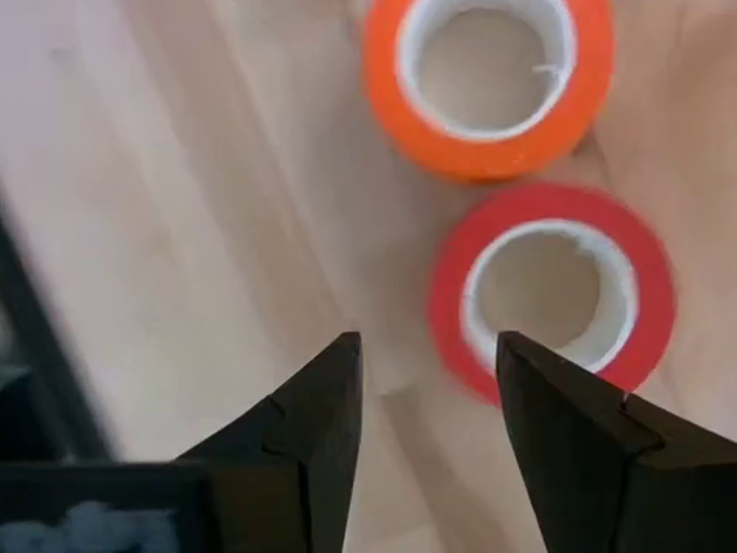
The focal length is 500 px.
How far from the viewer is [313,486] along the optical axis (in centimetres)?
6.3

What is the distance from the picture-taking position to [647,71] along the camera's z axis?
132mm

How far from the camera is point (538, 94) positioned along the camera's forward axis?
0.14 m

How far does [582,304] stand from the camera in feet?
0.47

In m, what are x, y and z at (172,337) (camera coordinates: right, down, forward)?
(-0.064, 0.020, 0.168)

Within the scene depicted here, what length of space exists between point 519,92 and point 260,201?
83 millimetres

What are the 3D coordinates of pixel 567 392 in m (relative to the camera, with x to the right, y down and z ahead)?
(0.031, 0.018, 0.076)

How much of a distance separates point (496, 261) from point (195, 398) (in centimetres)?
10.8

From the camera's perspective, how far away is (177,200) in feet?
0.53

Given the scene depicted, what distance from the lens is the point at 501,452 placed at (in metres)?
0.15

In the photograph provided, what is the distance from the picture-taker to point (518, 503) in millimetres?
155

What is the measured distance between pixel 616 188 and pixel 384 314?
7.6 cm

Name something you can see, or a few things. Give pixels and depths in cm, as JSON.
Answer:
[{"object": "orange tape roll", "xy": [489, 77], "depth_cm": 14.0}, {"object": "red tape roll", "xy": [550, 292], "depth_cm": 14.4}]

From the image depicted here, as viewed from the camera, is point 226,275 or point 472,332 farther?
point 226,275

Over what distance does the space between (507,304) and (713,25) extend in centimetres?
9.3

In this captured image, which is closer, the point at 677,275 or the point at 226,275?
the point at 677,275

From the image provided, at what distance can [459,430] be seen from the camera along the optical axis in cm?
15.5

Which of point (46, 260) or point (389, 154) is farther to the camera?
point (46, 260)
